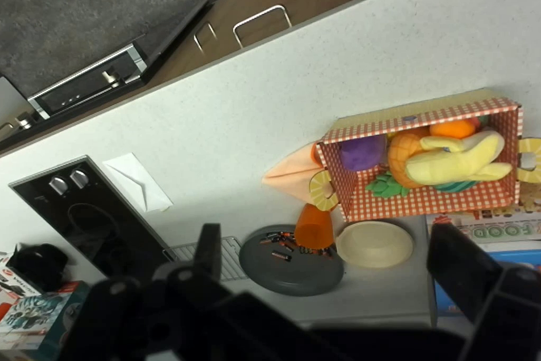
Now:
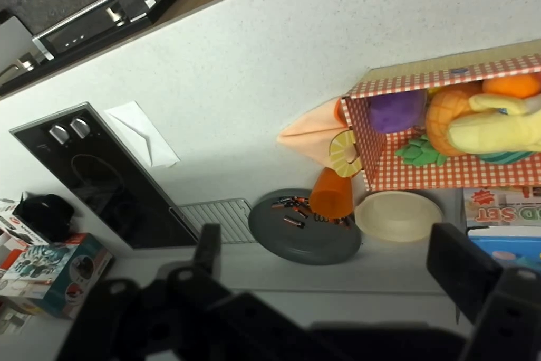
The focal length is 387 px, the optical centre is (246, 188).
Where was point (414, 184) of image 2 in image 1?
[384, 214]
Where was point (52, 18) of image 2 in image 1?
[40, 77]
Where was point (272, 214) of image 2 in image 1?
[260, 250]
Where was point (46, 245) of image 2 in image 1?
[38, 295]
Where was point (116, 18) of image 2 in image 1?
[111, 79]
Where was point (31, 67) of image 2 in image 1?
[28, 125]
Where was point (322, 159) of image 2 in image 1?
[304, 196]
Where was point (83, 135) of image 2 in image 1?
[81, 185]
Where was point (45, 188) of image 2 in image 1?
[38, 238]
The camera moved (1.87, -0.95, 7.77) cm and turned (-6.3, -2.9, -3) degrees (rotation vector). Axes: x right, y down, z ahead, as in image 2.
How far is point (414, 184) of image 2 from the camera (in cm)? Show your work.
Same point in image 1: (384, 214)
Lens distortion: small
With the camera's turn undone = (384, 214) rotated by (6.3, 2.9, 3) degrees = (406, 179)
Shift in x = 406 - 414 = -8 px, too small to triangulate
Depth by eye ≈ 58.3 cm
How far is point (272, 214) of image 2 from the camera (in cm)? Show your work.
Same point in image 1: (260, 250)
Lens distortion: small
With the camera's turn undone = (260, 250) rotated by (6.3, 2.9, 3) degrees = (277, 208)
Shift in y = 208 - 214 = -6 px, too small to triangulate
Depth by eye ≈ 87.6 cm
